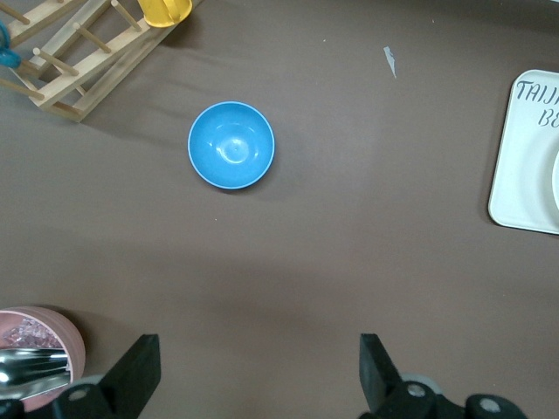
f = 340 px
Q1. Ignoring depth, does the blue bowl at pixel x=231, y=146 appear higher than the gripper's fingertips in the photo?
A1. yes

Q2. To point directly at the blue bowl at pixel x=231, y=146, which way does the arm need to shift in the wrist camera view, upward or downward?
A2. up

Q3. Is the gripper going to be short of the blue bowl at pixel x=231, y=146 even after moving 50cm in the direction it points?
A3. no

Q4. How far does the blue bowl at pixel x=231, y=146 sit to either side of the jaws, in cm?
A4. 7.4cm to the left

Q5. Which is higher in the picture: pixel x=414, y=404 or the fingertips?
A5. the fingertips

